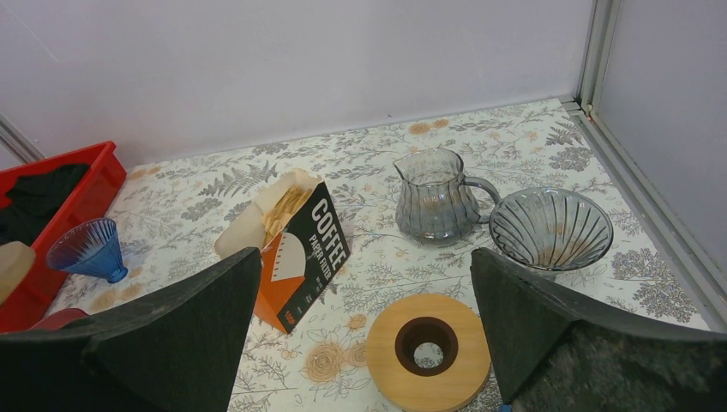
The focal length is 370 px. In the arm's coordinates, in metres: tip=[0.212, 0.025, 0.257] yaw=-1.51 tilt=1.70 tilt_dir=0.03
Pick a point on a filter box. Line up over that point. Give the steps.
Filter box: at (313, 257)
Where the gripper would land: below the image
Error right in the image ≈ -0.109 m
Error up in the image ≈ 0.181 m
Image right, in the arm's axes = (cos(yaw), sin(yaw)) = (cos(-1.51), sin(-1.51)) = (0.061, -0.998)
Image up, in the arm's axes = (-sin(yaw), cos(yaw)) = (0.998, 0.061)
Move = error right × image right + error up × image up = -0.109 × (0.061, -0.998) + 0.181 × (0.998, 0.061) = (0.174, 0.120) m
Goal = tip + move = (0.212, 0.025) + (0.174, 0.120) = (0.386, 0.145) m
Length of the move = √(0.174² + 0.120²) = 0.211 m
Lined up before the move (within 0.02 m)? 0.211 ≥ 0.02, so no
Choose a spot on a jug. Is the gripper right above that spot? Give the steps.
Jug: at (433, 202)
Where the gripper would land: below the image
Error right in the image ≈ 0.036 m
Error up in the image ≈ 0.233 m
Image right, in the arm's axes = (cos(yaw), sin(yaw)) = (cos(-1.51), sin(-1.51)) = (0.061, -0.998)
Image up, in the arm's axes = (-sin(yaw), cos(yaw)) = (0.998, 0.061)
Move = error right × image right + error up × image up = 0.036 × (0.061, -0.998) + 0.233 × (0.998, 0.061) = (0.235, -0.022) m
Goal = tip + move = (0.212, 0.025) + (0.235, -0.022) = (0.447, 0.003) m
Length of the move = √(0.235² + (-0.022)²) = 0.236 m
Lined up (within 0.02 m)? 0.236 ≥ 0.02, so no
